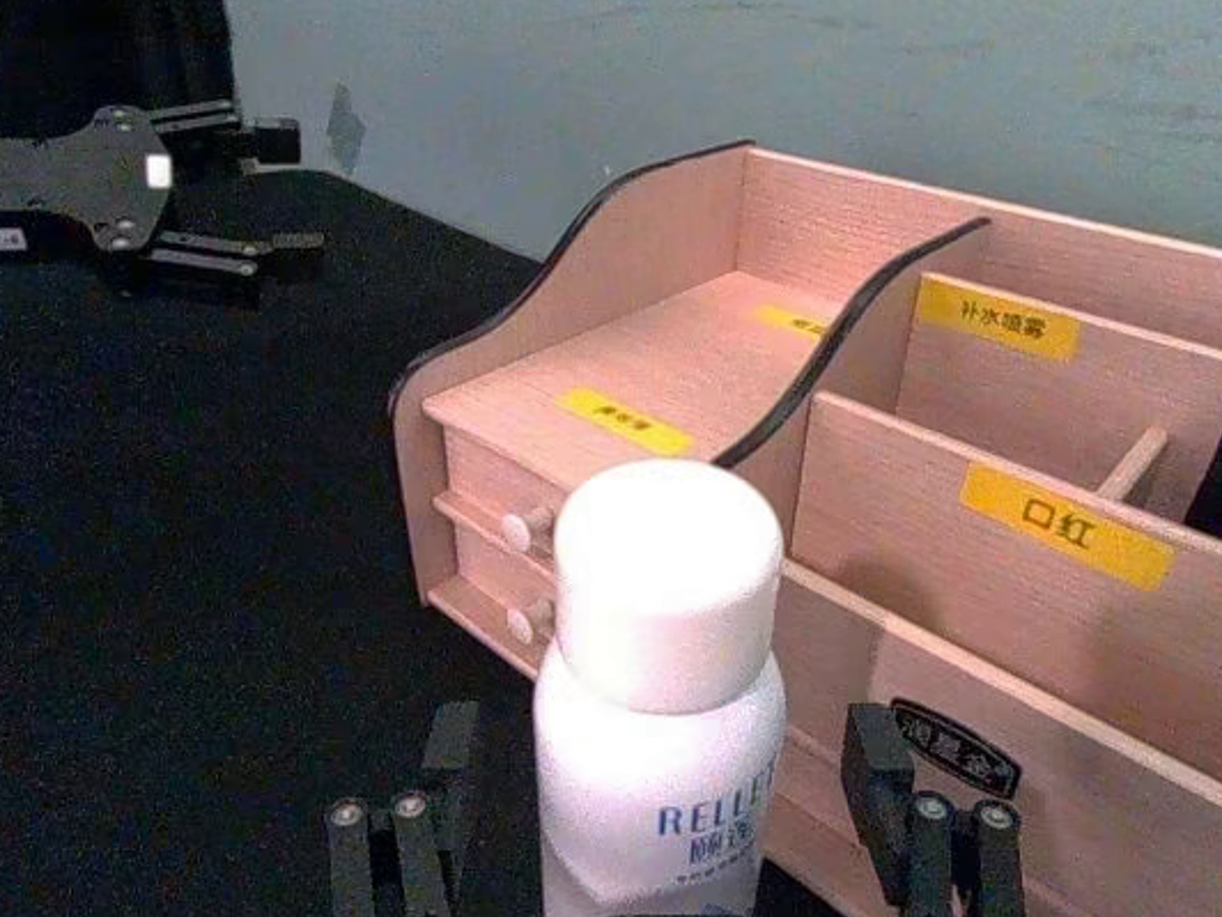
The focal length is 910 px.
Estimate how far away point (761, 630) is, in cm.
13.8
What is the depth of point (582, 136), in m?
0.573
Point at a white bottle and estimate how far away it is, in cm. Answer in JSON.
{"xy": [660, 690], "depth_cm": 13.5}
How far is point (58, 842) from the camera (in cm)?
24.8
